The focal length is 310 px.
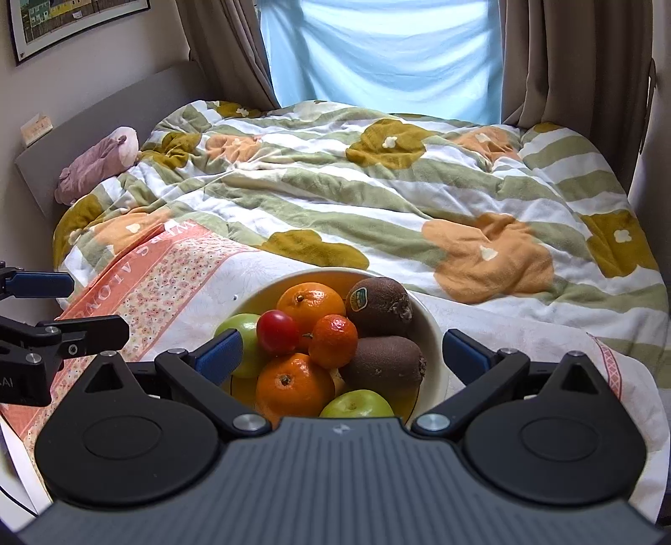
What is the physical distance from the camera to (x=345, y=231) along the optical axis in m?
0.67

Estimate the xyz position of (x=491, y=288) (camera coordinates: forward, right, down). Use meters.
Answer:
(0.508, 0.269, 0.051)

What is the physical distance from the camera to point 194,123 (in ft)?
3.88

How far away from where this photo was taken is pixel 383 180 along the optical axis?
2.573ft

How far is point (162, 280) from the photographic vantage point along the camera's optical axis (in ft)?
1.22

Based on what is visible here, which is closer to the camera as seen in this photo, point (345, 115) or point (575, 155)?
point (575, 155)

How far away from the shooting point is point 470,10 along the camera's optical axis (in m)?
0.87

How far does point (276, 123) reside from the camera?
1224mm

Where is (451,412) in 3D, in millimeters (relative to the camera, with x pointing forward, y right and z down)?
(60, 25, 34)

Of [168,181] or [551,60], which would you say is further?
[168,181]

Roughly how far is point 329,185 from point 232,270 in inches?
18.91

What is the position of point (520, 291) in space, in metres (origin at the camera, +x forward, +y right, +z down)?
(0.502, 0.330, 0.058)

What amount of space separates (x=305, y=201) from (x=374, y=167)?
0.21 meters

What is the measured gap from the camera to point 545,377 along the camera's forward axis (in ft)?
0.25

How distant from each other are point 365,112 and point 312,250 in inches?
24.54

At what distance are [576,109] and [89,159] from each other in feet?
5.78

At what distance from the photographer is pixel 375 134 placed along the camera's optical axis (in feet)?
2.98

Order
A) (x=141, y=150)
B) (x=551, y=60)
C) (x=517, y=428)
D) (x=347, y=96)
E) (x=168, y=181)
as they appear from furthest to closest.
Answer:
1. (x=347, y=96)
2. (x=141, y=150)
3. (x=168, y=181)
4. (x=551, y=60)
5. (x=517, y=428)

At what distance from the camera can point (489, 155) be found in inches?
32.40

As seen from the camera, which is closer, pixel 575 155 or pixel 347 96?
pixel 575 155

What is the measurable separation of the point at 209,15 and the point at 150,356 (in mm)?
1611

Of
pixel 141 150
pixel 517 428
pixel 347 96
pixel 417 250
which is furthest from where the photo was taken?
pixel 347 96

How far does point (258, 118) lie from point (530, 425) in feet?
5.23
